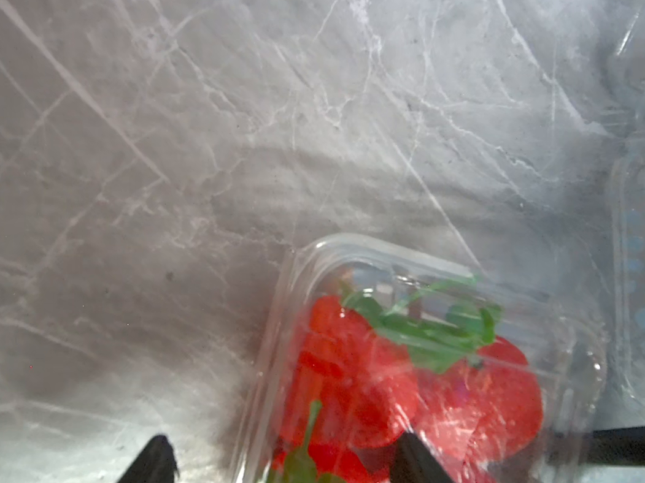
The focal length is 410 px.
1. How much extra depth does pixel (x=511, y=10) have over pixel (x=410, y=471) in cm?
7.0 cm behind.
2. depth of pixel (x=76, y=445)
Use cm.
11.1 cm, roughly.
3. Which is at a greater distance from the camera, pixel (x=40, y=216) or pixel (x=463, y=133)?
Farther: pixel (x=463, y=133)
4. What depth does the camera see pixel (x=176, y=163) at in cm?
Estimated at 11.6 cm.
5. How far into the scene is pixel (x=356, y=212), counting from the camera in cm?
Approximately 14.3 cm.
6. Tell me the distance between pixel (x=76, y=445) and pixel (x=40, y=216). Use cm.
I'd say 6.0 cm.
